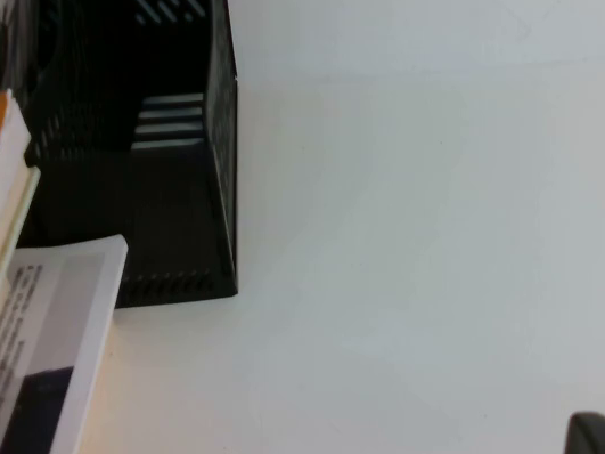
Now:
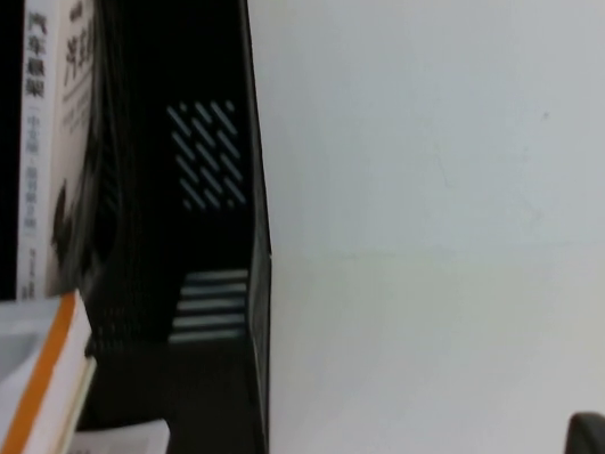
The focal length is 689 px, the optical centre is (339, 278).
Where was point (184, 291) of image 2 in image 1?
[142, 115]
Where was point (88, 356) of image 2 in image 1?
[30, 165]
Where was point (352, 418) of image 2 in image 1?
[322, 239]
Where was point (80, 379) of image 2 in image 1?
[22, 188]
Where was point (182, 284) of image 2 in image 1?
[141, 108]
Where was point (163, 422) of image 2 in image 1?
[120, 238]
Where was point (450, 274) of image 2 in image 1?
[428, 95]
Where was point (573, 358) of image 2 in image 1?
[552, 178]
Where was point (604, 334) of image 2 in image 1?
[585, 153]
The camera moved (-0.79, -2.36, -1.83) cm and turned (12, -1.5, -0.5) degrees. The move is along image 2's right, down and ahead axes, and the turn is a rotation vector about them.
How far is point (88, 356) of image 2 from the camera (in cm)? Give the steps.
In image 1: (30, 165)
Lens distortion: small
Corrected for the turn = (30, 165) rotated by (-12, 1.5, 0.5) degrees = (55, 308)
Shift in y = 308 - 356 = -48 px
Pixels from centre = 308 - 278 = 30 px
Depth = (focal length * move down - pixels from centre * move ahead) / shift = (689 * (-2.36) - 30 * (-1.83)) / (-48) = (-1626.04 - (-54.9)) / (-48) = -1571.14 / (-48) = 32.7 cm
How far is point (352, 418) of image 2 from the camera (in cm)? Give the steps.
In image 1: (322, 239)
Lens distortion: small
Corrected for the turn = (322, 239) rotated by (-12, 1.5, 0.5) degrees = (340, 384)
Shift in y = 384 - 418 = -34 px
Pixels from centre = 384 - 278 = 106 px
Depth = (focal length * move down - pixels from centre * move ahead) / shift = (689 * (-2.36) - 106 * (-1.83)) / (-34) = (-1626.04 - (-193.98)) / (-34) = -1432.06 / (-34) = 42.1 cm
